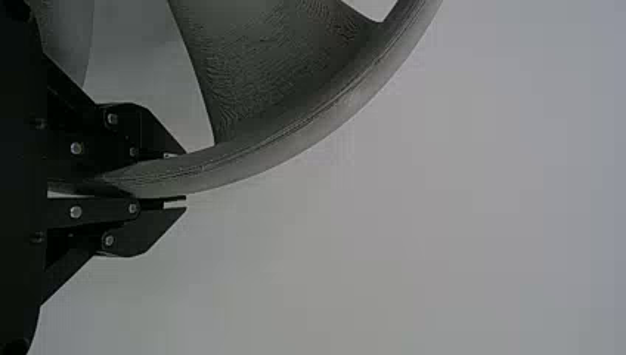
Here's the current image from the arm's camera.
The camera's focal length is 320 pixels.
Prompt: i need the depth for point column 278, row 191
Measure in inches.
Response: about 9.3 inches

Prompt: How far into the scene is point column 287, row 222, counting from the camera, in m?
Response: about 0.235 metres

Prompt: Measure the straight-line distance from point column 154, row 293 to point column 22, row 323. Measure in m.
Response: about 0.178 metres

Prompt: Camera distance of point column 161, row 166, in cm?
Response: about 11.1 centimetres

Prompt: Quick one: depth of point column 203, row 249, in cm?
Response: about 23.6 centimetres

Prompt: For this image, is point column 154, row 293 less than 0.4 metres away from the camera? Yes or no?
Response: yes

